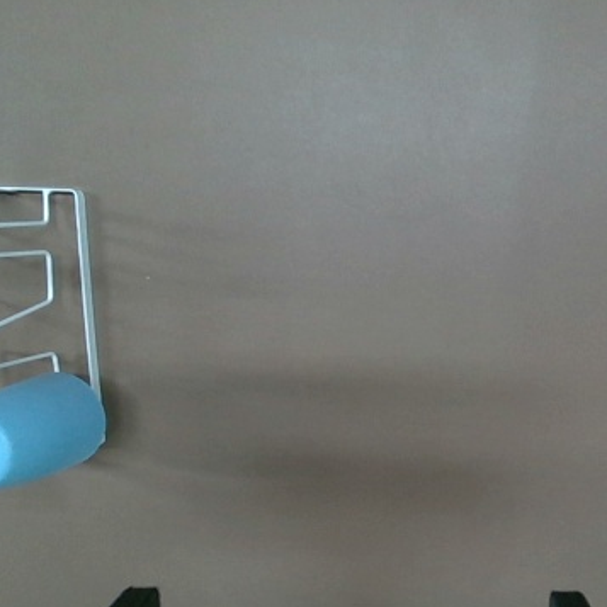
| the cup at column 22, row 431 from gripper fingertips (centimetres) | 38.8 |
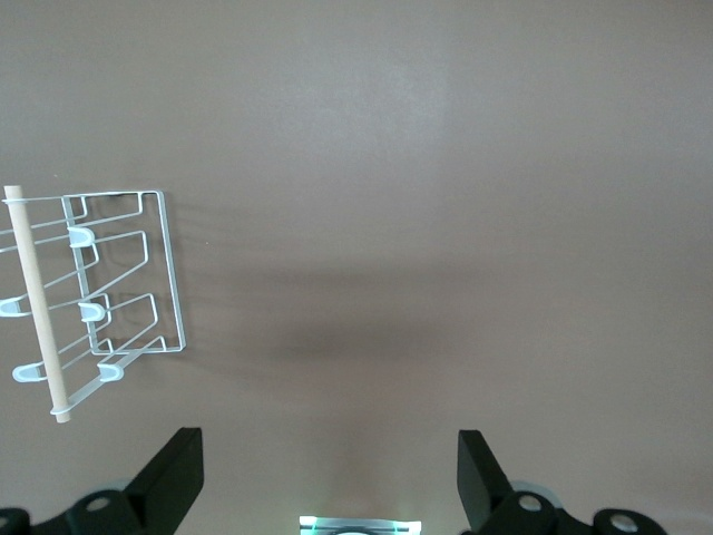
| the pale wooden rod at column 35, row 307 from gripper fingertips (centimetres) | 41.1 |
